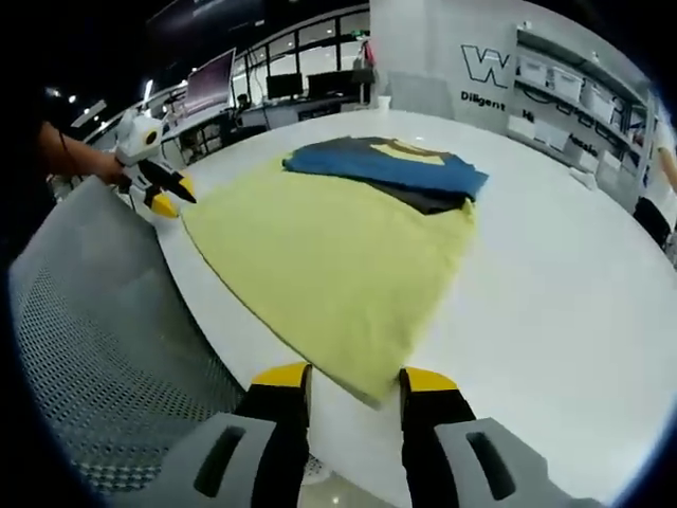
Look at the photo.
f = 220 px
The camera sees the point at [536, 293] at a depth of 5.8 in.
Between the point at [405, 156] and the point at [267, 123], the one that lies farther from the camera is the point at [267, 123].
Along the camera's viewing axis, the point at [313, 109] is 75.2 in out.
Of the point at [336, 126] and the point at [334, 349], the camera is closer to the point at [334, 349].
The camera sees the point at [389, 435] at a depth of 3.6 in.
